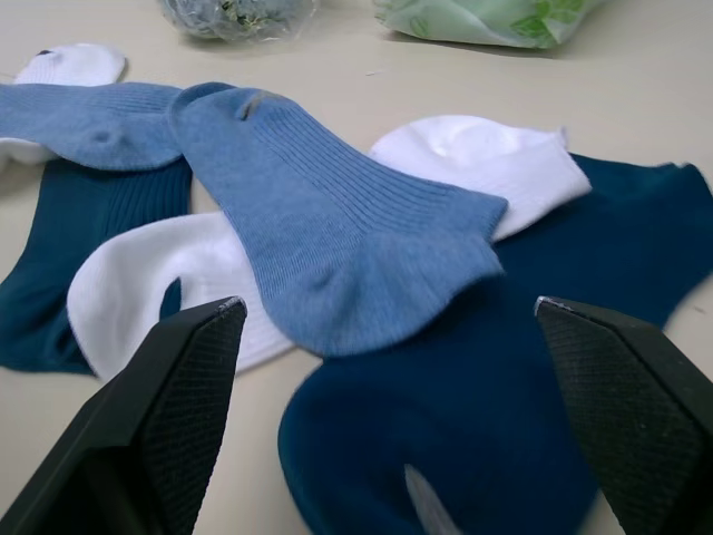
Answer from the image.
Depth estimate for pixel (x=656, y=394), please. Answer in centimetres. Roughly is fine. Roughly 6 cm.
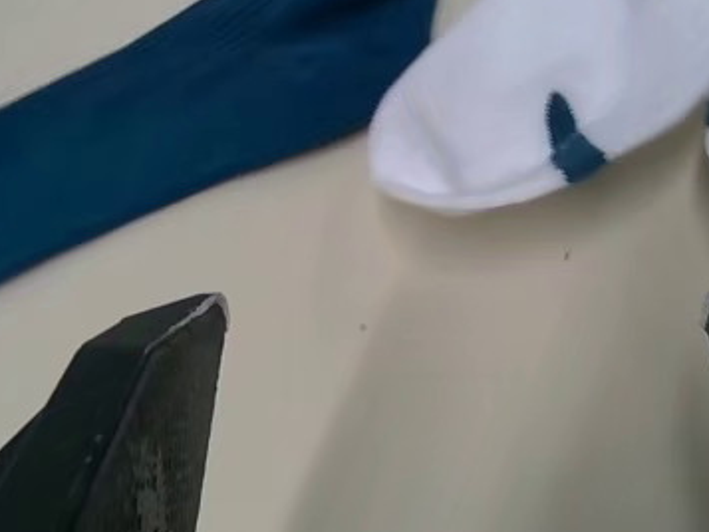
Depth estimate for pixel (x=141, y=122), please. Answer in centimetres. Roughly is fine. Roughly 23 cm.
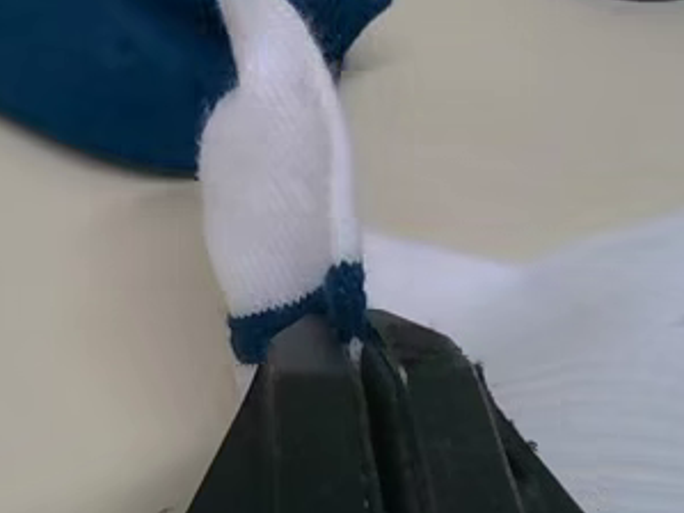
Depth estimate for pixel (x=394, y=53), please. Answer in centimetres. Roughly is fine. Roughly 21 cm.
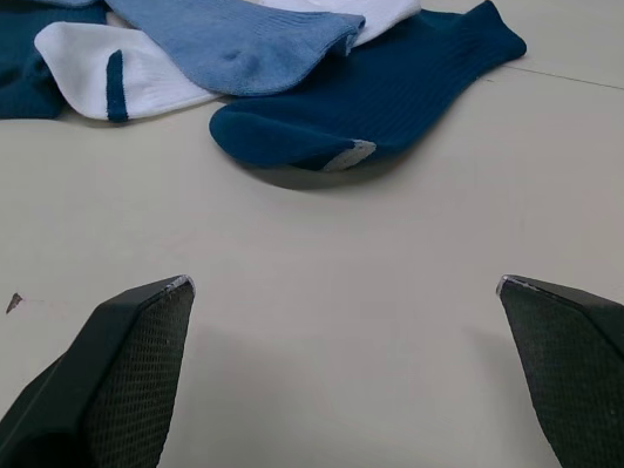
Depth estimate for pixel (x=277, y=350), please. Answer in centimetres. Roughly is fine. Roughly 12 cm.
